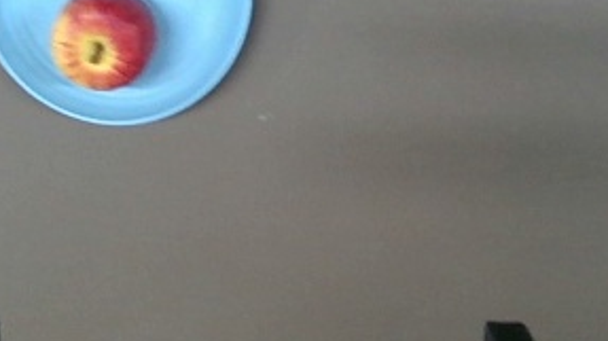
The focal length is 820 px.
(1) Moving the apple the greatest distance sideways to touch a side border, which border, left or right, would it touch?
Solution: right
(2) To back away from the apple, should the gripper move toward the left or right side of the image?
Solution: right
